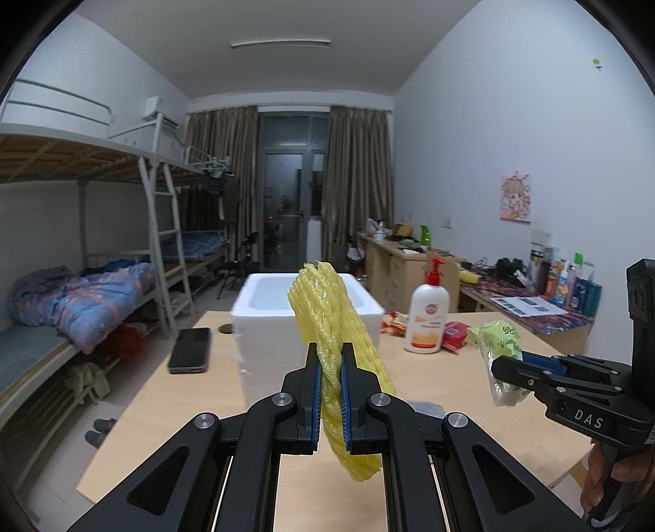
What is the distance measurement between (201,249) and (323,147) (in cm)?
240.4

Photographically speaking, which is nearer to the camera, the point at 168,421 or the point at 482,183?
the point at 168,421

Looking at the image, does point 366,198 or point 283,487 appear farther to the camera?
point 366,198

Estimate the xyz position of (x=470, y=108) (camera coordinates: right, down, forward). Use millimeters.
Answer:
(1184, -1482, 1476)

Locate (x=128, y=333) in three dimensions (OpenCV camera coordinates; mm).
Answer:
(-1415, 341, 1340)

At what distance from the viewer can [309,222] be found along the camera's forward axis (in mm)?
3819

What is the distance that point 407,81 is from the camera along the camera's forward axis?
2613 millimetres

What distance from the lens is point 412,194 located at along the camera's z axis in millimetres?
2926

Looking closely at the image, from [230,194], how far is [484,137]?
312.2cm

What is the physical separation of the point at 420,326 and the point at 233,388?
0.365 meters

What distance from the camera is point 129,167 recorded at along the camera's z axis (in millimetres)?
1433

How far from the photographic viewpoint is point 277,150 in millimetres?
3524

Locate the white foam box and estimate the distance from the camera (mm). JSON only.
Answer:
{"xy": [266, 319], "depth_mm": 263}

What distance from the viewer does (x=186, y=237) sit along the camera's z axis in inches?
124.32

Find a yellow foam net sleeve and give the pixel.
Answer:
[338, 340]

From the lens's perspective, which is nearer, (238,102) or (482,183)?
(482,183)

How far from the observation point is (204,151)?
3223 mm

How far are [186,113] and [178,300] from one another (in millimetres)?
3266

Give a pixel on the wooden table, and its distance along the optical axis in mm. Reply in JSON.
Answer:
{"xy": [172, 393], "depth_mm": 321}

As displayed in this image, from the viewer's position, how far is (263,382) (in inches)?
11.25
